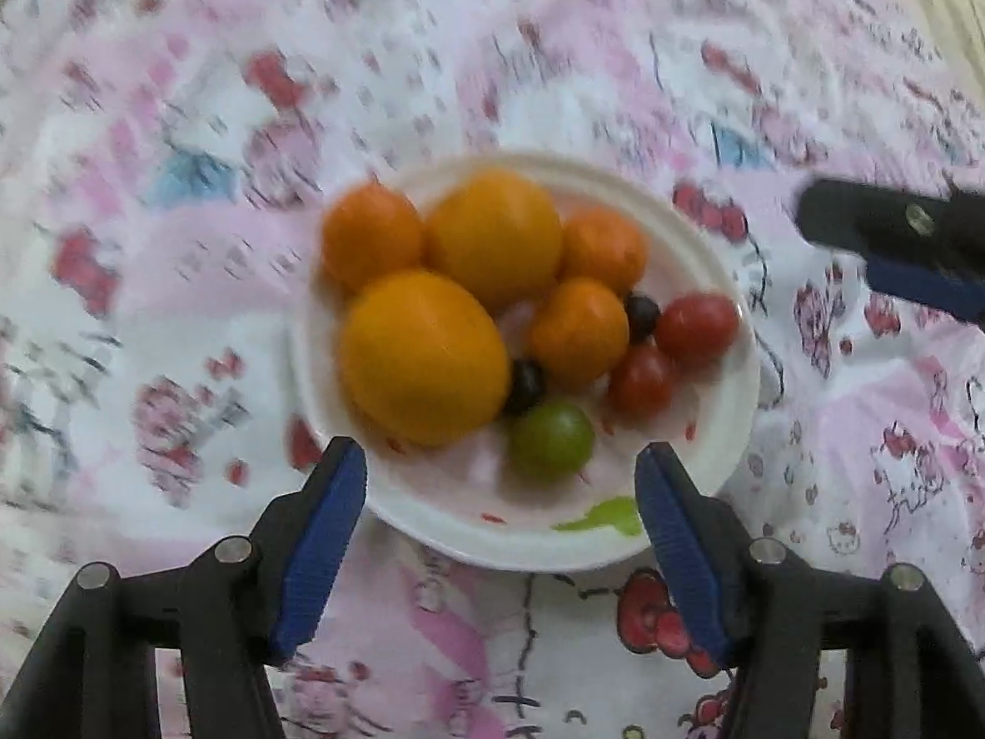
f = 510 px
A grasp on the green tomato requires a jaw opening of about 3.5 cm.
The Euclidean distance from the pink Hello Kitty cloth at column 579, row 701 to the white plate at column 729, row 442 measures 12.2 cm.
